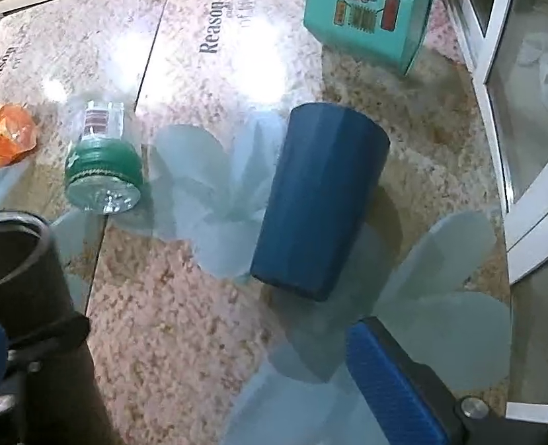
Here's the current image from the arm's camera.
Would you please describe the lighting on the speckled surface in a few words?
Bright, with glare near the top.
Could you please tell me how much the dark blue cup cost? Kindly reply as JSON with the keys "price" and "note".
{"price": null, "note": "The price can't be told from the photo."}
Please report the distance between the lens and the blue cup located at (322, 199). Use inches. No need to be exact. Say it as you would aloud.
ten inches
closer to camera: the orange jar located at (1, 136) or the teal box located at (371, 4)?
the teal box
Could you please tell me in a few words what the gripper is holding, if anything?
Nothing; it's empty.
